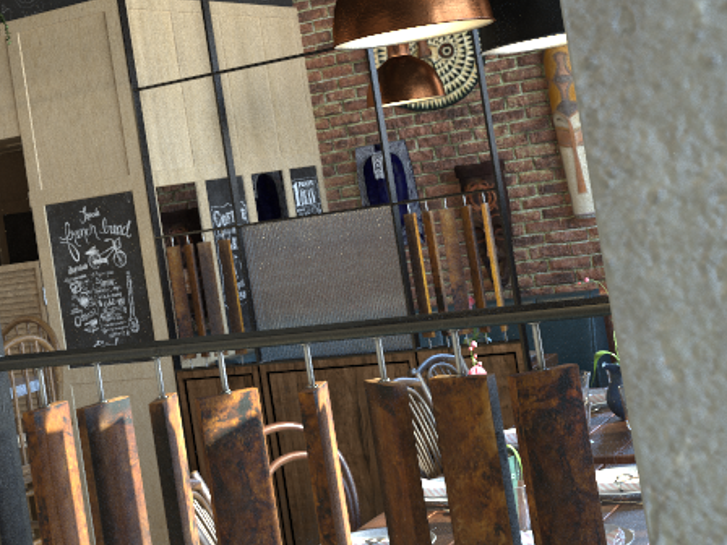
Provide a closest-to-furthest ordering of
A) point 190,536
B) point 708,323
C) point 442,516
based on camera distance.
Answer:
point 708,323 < point 190,536 < point 442,516

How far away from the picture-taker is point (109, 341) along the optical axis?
6.46 meters

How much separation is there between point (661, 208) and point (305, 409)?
42cm

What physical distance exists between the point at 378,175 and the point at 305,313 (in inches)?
68.7

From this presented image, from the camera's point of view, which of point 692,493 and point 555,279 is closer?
point 692,493

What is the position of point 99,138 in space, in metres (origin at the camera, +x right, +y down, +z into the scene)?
(-1.19, -0.60, 6.35)

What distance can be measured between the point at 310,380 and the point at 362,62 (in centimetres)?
649

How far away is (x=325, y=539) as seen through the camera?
1.31 meters

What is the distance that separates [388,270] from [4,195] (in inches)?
115

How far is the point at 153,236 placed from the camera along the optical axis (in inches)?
247

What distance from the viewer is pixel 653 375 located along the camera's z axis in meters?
1.04

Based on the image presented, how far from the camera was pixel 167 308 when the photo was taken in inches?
249

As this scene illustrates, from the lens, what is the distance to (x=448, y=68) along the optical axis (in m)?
7.46

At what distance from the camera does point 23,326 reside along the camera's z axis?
6.66 m

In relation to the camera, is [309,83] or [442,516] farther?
[309,83]

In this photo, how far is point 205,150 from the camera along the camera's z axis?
22.3ft

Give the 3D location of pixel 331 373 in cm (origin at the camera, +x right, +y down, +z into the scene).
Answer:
(-14, 42, 602)

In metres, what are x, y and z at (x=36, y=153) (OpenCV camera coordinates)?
(-1.52, -0.55, 6.51)

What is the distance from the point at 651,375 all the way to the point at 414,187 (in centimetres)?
661

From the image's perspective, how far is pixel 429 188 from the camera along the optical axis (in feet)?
25.1

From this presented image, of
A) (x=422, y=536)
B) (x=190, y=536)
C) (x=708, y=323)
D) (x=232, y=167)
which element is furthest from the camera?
(x=232, y=167)

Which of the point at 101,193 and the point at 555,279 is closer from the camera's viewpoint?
the point at 101,193

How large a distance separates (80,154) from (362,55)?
192cm
